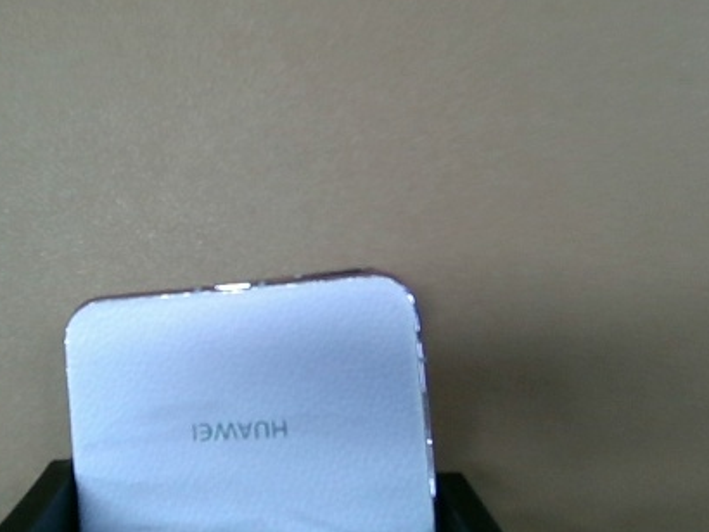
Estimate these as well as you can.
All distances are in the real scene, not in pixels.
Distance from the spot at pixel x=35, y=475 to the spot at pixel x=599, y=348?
Roughly 0.142 m

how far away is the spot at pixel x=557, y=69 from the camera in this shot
Roughly 0.170 m

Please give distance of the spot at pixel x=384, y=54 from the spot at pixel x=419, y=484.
Roughly 0.102 m

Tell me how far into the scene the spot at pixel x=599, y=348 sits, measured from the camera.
Roughly 0.167 m

